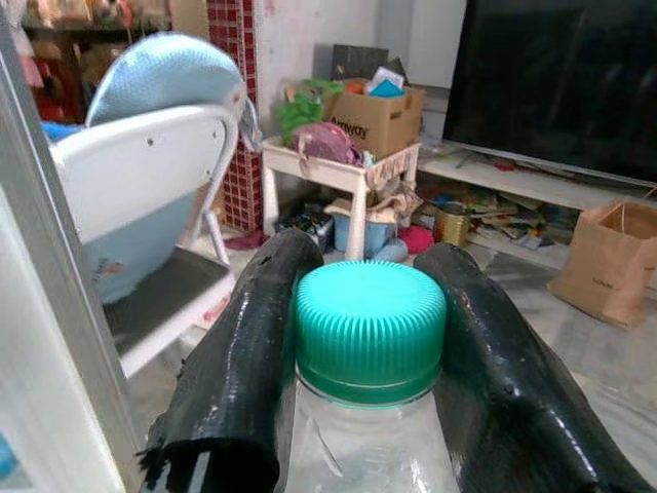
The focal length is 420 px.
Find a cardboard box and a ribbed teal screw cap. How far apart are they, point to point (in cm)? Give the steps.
Cardboard box: at (391, 118), depth ≈ 146.8 cm
Ribbed teal screw cap: at (371, 317), depth ≈ 6.9 cm
Offset across the image ≈ 49.2 cm
Depth offset = 146.8 − 6.9 = 139.9 cm
Distance = √(offset across the image² + depth offset²) = √(49.2² + 139.9²) = 148.3 cm
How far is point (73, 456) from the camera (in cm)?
49.2
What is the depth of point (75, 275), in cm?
43.3
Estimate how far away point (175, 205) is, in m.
0.746
